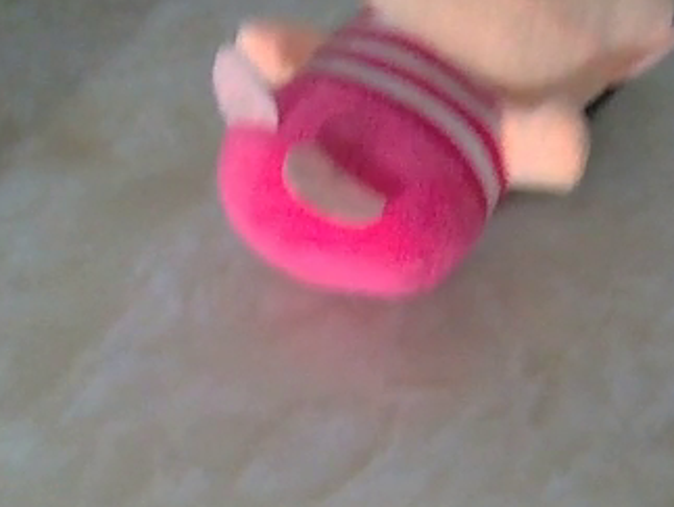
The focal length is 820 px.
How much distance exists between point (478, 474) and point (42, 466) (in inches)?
5.32

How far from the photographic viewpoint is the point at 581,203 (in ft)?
0.98

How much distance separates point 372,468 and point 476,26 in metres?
0.14

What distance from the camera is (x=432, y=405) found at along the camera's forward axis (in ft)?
0.83

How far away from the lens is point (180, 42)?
408 mm

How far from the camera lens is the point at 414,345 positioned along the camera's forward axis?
27.0cm

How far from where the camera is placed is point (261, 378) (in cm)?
27.2

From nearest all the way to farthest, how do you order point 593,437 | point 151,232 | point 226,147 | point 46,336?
point 593,437, point 226,147, point 46,336, point 151,232

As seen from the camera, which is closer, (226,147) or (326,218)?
(326,218)

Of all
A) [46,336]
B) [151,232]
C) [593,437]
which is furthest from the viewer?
[151,232]

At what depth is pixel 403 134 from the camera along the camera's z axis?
0.792 feet

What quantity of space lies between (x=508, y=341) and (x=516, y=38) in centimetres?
9.7

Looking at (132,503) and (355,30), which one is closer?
(132,503)

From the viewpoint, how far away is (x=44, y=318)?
1.001 ft

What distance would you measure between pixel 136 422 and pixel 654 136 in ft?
0.72

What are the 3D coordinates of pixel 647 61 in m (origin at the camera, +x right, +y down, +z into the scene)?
(0.102, -0.063, 0.261)

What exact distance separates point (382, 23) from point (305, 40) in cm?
3.2

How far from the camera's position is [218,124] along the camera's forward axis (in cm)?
36.3

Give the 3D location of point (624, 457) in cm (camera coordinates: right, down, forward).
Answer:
(8.4, 6.0, 23.0)

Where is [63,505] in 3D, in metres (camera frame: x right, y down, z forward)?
(-0.081, 0.076, 0.254)

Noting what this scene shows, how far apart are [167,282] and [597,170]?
166 mm

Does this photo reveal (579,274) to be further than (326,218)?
Yes

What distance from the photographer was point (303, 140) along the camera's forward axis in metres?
0.24
